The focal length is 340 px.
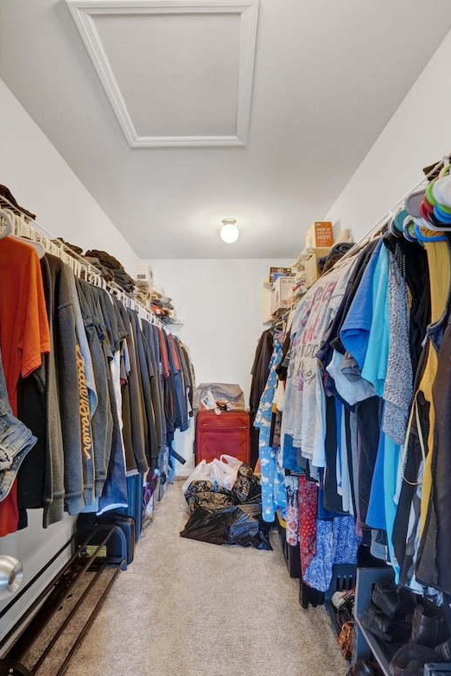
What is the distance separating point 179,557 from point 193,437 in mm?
1830

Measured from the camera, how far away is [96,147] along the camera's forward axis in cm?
198

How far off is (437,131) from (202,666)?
2.36 meters

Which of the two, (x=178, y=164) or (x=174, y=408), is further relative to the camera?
(x=174, y=408)

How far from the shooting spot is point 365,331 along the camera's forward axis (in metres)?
0.85

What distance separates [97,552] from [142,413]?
28.6 inches

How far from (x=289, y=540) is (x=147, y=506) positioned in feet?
4.26

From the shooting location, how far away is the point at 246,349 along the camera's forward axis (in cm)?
405

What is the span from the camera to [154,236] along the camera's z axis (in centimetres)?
335

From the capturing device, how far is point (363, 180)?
2.09 m

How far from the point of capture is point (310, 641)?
1461 mm

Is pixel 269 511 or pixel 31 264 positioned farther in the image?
pixel 269 511

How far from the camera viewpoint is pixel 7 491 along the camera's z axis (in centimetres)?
69

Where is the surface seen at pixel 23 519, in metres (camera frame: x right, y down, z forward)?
(-0.55, 0.50, 0.89)

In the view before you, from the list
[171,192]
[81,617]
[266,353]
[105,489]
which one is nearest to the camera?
[105,489]

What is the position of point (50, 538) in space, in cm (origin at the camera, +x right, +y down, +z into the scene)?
(-98, 113, 182)

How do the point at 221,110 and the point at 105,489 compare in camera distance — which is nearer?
the point at 105,489

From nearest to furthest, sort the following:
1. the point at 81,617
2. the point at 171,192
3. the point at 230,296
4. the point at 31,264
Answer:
the point at 31,264 → the point at 81,617 → the point at 171,192 → the point at 230,296

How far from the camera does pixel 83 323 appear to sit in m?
1.15

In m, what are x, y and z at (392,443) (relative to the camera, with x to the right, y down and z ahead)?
(0.39, 0.25, 0.78)

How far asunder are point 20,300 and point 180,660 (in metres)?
1.57

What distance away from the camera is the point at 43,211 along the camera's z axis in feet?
6.03

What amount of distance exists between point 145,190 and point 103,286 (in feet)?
3.70
